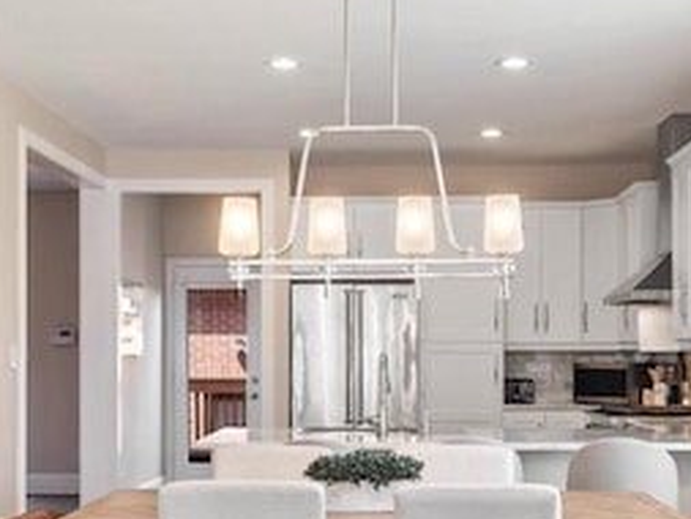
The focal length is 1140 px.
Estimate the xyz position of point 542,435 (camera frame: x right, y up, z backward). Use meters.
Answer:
(0.92, -0.82, -5.27)

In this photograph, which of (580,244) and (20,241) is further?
(580,244)

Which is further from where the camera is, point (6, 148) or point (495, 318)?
point (495, 318)

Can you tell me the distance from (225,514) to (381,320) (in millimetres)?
5106

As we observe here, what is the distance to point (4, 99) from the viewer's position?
19.8 ft

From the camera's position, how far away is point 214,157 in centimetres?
799

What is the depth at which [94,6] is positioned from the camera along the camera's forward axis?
4.75m

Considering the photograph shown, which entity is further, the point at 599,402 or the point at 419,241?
the point at 599,402

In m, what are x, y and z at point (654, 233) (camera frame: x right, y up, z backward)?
(1.95, 0.16, -7.19)

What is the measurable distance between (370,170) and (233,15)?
3.93 m

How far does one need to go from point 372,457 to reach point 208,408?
732cm

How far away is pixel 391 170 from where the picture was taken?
28.6 ft

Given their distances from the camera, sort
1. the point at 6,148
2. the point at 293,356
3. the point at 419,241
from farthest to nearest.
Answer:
the point at 293,356 → the point at 6,148 → the point at 419,241

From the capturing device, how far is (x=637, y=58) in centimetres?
557

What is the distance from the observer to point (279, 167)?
7.96 metres

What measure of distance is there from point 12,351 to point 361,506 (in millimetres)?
3166

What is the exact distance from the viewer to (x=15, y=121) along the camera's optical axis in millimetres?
6199

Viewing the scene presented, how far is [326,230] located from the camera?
13.1ft

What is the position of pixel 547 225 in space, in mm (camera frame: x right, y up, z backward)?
(1466, 240, -8266)

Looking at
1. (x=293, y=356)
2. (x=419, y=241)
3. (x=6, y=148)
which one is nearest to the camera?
(x=419, y=241)

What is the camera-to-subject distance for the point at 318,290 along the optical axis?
7903mm

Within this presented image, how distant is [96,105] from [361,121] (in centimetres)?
157

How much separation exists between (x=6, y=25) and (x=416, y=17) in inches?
69.5
